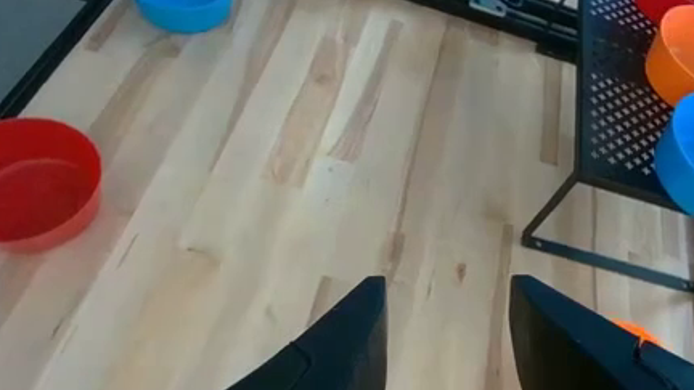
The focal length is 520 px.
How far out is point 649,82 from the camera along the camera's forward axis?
0.47 meters

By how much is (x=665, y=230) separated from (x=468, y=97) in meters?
0.28

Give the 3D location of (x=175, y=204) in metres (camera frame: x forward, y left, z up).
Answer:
(0.503, 0.155, -0.009)

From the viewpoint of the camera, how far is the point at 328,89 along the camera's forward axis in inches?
23.67

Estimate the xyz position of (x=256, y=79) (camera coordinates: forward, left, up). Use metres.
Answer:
(0.594, 0.097, 0.126)

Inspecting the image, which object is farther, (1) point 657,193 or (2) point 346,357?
(1) point 657,193

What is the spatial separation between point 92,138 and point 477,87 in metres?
0.42

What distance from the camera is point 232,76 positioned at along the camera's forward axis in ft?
1.94

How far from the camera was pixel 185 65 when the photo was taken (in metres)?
0.59

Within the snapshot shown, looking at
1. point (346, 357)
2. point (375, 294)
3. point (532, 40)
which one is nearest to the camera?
point (346, 357)

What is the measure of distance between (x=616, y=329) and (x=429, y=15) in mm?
673

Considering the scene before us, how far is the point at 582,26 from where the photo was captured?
50.9cm

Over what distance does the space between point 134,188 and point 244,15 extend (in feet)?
0.85

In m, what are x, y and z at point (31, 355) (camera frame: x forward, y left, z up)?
(0.421, 0.237, -0.122)

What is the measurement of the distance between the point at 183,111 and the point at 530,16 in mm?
464

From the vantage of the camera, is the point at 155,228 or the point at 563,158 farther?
the point at 563,158

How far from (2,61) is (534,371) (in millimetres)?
1860

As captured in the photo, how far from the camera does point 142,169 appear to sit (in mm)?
518

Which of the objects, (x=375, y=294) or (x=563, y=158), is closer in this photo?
(x=375, y=294)

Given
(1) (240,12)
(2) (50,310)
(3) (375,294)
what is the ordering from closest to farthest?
(3) (375,294), (2) (50,310), (1) (240,12)

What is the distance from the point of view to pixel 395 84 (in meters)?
0.62

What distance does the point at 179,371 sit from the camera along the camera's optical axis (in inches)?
16.76

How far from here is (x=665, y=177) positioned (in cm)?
39.0
